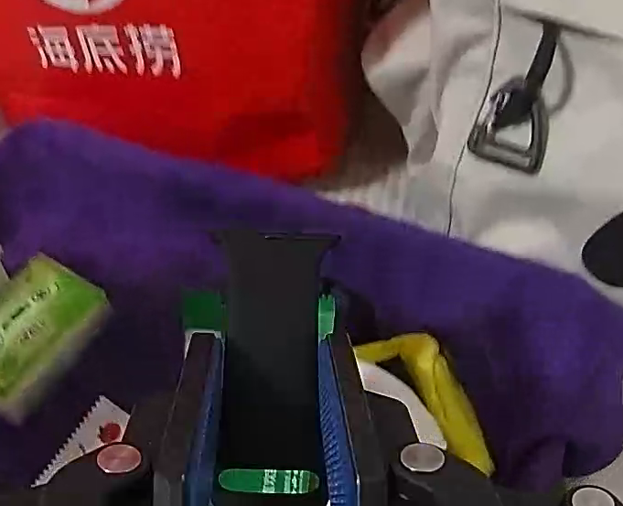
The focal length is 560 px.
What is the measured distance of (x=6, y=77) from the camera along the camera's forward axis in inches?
11.82

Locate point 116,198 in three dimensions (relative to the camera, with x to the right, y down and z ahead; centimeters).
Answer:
(-10.8, -3.0, 29.8)

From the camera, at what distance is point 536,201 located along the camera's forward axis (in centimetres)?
22.5

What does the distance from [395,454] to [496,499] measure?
19 millimetres

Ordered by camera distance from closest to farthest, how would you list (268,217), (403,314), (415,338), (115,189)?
1. (415,338)
2. (403,314)
3. (268,217)
4. (115,189)

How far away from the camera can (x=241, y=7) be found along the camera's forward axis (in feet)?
0.735

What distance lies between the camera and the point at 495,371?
8.79 inches

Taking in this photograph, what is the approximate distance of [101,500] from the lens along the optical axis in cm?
7.0

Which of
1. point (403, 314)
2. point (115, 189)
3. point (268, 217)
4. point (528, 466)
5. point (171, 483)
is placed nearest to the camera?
point (171, 483)

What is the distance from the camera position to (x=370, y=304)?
25.4cm

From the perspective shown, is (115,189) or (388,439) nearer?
(388,439)

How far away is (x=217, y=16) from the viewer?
23.0cm

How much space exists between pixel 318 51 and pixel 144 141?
0.118 m

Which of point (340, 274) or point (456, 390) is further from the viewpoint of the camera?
point (340, 274)

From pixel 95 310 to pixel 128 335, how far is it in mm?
22

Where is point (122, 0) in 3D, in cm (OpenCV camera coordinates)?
(-8.8, -11.7, 23.3)

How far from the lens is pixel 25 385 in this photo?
0.215 metres

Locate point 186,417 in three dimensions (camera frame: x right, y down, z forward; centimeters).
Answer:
(-2.1, 2.8, 9.1)

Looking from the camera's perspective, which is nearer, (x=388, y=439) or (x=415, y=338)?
(x=388, y=439)

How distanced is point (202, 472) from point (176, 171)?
21.8 centimetres

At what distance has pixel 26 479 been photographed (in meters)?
0.205

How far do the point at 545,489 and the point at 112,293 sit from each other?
21.5cm

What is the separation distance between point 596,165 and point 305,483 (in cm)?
17.1
